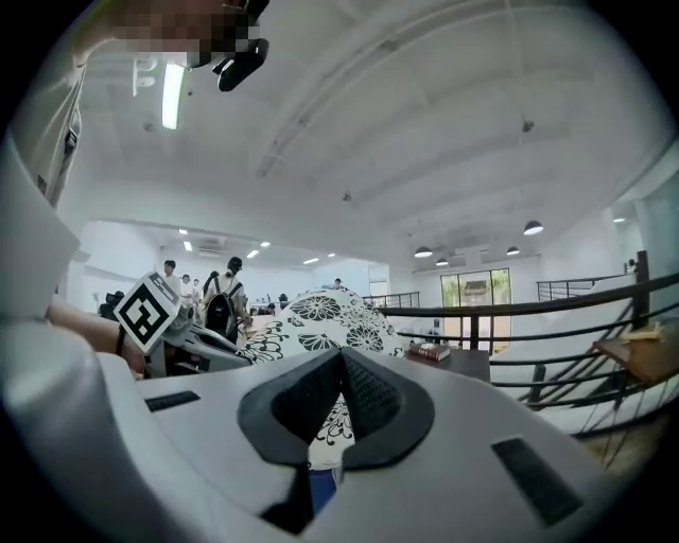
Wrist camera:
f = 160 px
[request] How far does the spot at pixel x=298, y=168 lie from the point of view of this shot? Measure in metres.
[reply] 2.96 metres
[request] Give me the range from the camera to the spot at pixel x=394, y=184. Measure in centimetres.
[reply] 356 centimetres
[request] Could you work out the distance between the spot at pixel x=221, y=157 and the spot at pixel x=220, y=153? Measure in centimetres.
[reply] 10 centimetres
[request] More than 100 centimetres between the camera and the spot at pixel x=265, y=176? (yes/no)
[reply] yes
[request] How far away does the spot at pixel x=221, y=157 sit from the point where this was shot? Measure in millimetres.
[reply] 2134 millimetres
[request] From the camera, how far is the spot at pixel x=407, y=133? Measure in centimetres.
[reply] 213 centimetres
